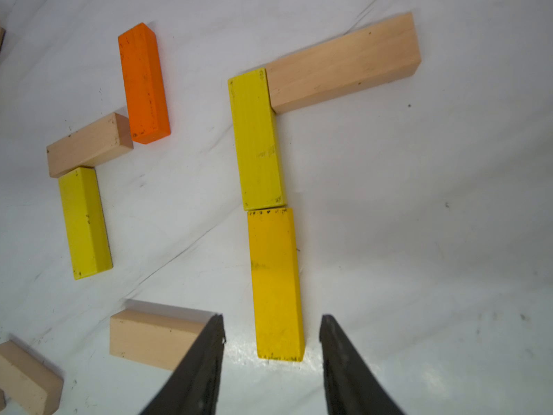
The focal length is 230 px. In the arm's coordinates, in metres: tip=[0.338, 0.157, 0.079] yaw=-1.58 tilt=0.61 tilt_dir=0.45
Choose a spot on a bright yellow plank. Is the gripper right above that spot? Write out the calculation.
Bright yellow plank: at (258, 150)
Going straight down, the gripper lands at: (295, 294)
Error right in the picture ≈ -0.025 m
Error up in the picture ≈ 0.086 m
Picture right, in the arm's axes = (cos(yaw), sin(yaw)) = (cos(-1.58), sin(-1.58)) = (-0.009, -1.000)
Picture up, in the arm's axes = (-sin(yaw), cos(yaw)) = (1.000, -0.009)
Move = error right * picture right + error up * picture up = -0.025 * (-0.009, -1.000) + 0.086 * (1.000, -0.009) = (0.086, 0.024) m
Goal = tip + move = (0.338, 0.157) + (0.086, 0.024) = (0.424, 0.181) m
Distance to move = sqrt(0.086^2 + 0.024^2) = 0.089 m
Lined up (within 0.02 m)? 0.089 >= 0.02, so no
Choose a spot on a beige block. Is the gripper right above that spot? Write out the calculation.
Beige block: at (29, 384)
Going straight down, the gripper lands at: (295, 294)
Error right in the picture ≈ -0.248 m
Error up in the picture ≈ -0.099 m
Picture right, in the arm's axes = (cos(yaw), sin(yaw)) = (cos(-1.58), sin(-1.58)) = (-0.009, -1.000)
Picture up, in the arm's axes = (-sin(yaw), cos(yaw)) = (1.000, -0.009)
Move = error right * picture right + error up * picture up = -0.248 * (-0.009, -1.000) + (-0.099) * (1.000, -0.009) = (-0.097, 0.249) m
Goal = tip + move = (0.338, 0.157) + (-0.097, 0.249) = (0.241, 0.406) m
Distance to move = sqrt((-0.097)^2 + 0.249^2) = 0.267 m
Lined up (within 0.02 m)? 0.267 >= 0.02, so no
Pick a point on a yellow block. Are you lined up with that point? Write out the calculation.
Yellow block: at (78, 183)
Going straight down, the gripper lands at: (295, 294)
Error right in the picture ≈ -0.193 m
Error up in the picture ≈ 0.071 m
Picture right, in the arm's axes = (cos(yaw), sin(yaw)) = (cos(-1.58), sin(-1.58)) = (-0.009, -1.000)
Picture up, in the arm's axes = (-sin(yaw), cos(yaw)) = (1.000, -0.009)
Move = error right * picture right + error up * picture up = -0.193 * (-0.009, -1.000) + 0.071 * (1.000, -0.009) = (0.073, 0.192) m
Goal = tip + move = (0.338, 0.157) + (0.073, 0.192) = (0.411, 0.349) m
Distance to move = sqrt(0.073^2 + 0.192^2) = 0.205 m
Lined up (within 0.02 m)? 0.205 >= 0.02, so no
